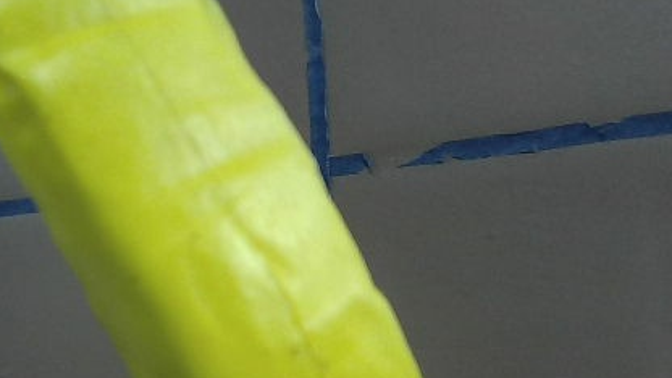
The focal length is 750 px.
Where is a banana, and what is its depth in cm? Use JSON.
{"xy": [172, 180], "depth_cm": 11.0}
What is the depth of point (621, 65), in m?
0.328
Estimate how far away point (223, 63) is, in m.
0.120
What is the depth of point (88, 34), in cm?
11.0
